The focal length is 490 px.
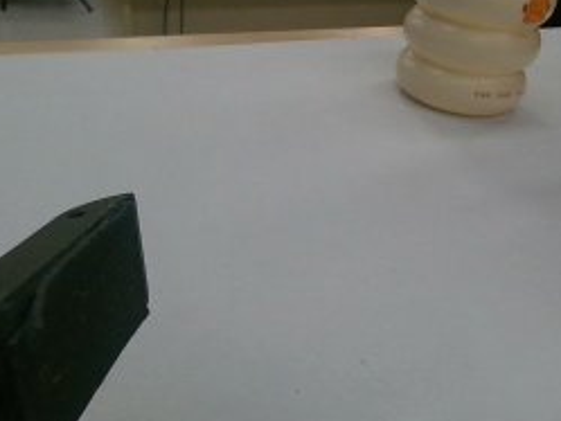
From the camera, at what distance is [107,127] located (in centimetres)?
30.3

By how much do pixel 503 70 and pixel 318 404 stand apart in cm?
27.8

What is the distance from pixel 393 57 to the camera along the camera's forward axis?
462 mm

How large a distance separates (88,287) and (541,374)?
0.16 meters

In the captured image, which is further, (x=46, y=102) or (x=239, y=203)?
(x=46, y=102)

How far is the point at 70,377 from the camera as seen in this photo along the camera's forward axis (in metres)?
0.07

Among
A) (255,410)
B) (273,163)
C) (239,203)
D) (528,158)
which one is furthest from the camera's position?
(528,158)

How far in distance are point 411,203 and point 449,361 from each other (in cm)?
10.2

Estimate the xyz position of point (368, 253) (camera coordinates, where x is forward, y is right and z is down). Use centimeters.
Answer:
(22.1, 4.0, 2.0)

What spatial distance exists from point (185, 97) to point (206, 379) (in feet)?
0.75

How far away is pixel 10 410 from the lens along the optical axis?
0.205 ft

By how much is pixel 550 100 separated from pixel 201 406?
15.45 inches

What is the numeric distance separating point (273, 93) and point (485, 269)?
8.35 inches

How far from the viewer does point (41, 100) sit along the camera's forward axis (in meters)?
0.33

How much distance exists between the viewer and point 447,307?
0.20m

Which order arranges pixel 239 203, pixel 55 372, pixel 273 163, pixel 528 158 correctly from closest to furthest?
pixel 55 372 < pixel 239 203 < pixel 273 163 < pixel 528 158

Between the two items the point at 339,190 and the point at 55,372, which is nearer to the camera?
the point at 55,372

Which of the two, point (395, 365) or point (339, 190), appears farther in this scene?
point (339, 190)

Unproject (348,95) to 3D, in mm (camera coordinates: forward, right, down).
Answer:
(373, 53, -89)

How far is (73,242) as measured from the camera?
7.6cm

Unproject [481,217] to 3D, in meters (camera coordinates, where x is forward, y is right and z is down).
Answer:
(0.249, 0.106, 0.004)

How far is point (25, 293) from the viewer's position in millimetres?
65

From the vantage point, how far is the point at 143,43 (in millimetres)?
481
